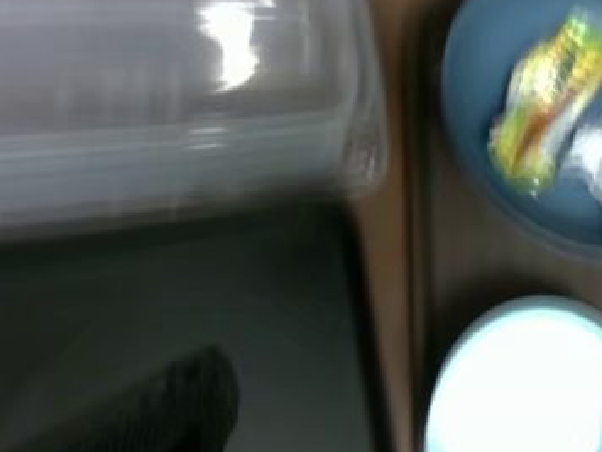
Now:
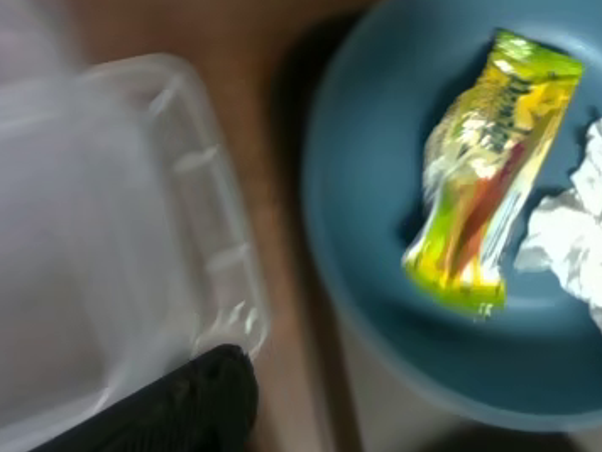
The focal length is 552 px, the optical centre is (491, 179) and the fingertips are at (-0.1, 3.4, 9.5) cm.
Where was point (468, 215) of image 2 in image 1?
[535, 122]
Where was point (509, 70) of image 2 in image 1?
[573, 38]
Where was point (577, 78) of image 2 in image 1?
out of view
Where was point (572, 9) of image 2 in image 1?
out of view
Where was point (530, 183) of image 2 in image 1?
[577, 116]
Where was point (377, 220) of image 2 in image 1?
[474, 115]
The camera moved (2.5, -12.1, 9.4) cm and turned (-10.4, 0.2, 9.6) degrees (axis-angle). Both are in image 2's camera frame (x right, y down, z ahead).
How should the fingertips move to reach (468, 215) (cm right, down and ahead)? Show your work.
Same point in image 1: (535, 122)
Lens distortion: small
With the camera's turn undone = (535, 122) rotated by (10.4, -0.2, -9.6) degrees = (516, 11)
Disparity in y = 11 − 215 = -204 px
Pixels from centre = 11 − 179 = -168 px
Depth = (focal length × move down − pixels from centre × move ahead) ÷ disparity = (552 × (-12.1) − (-168) × 9.4) ÷ (-204) = (-6679.2 − (-1579.2)) ÷ (-204) = -5100 ÷ (-204) = 25.0 cm
Right of the camera = (x − centre x) × depth ÷ focal length = (468 − 491) × 25.0 ÷ 552 = -1.0 cm
Down from the camera = (y − centre y) × depth ÷ focal length = (215 − 179) × 25.0 ÷ 552 = 1.6 cm
Offset = (right, down, depth) − fingertips = (-1.0, 1.6, 25.0) − (-0.1, 3.4, 9.5) = (-0.9, -1.8, 15.5) cm
Between the fingers? no
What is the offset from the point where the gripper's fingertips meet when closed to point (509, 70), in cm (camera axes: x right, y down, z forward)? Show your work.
Same point in image 1: (573, 38)
Lens distortion: small
With the camera's turn undone = (573, 38) rotated by (10.4, -0.2, -9.6) degrees = (541, -87)
Disparity in y = -87 − 70 = -157 px
Pixels from centre = -87 − 179 = -266 px
Depth = (focal length × move down − pixels from centre × move ahead) ÷ disparity = (552 × (-12.1) − (-266) × 9.4) ÷ (-157) = (-6679.2 − (-2500.4)) ÷ (-157) = -4178.8 ÷ (-157) = 26.6 cm
Right of the camera = (x − centre x) × depth ÷ focal length = (509 − 491) × 26.6 ÷ 552 = 0.9 cm
Down from the camera = (y − centre y) × depth ÷ focal length = (70 − 179) × 26.6 ÷ 552 = -5.3 cm
Offset = (right, down, depth) − fingertips = (0.9, -5.3, 26.6) − (-0.1, 3.4, 9.5) = (1.0, -8.7, 17.1) cm
Between the fingers? no
